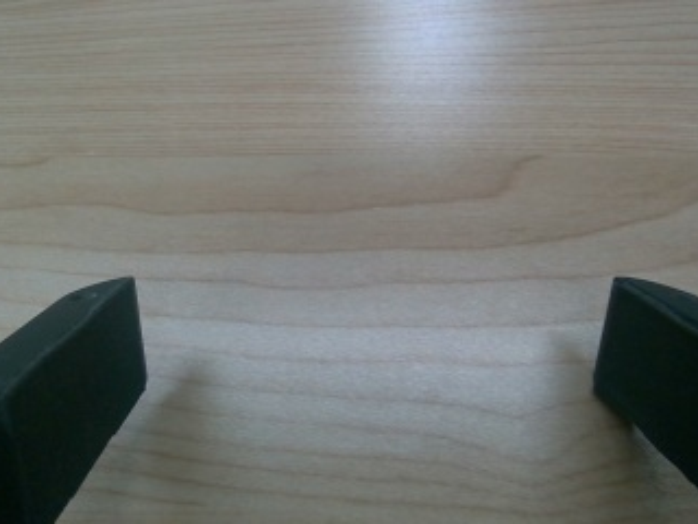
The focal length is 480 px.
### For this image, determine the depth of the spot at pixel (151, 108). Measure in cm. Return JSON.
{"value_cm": 14.2}

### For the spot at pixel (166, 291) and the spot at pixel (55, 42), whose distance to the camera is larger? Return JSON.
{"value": "spot at pixel (55, 42)"}

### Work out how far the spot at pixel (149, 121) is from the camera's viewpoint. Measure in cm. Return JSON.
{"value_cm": 13.9}

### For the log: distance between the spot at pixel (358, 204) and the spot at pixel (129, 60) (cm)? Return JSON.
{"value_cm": 9.7}

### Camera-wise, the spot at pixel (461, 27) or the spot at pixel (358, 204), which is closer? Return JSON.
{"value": "spot at pixel (358, 204)"}

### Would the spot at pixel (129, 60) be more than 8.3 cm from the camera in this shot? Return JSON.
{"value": true}

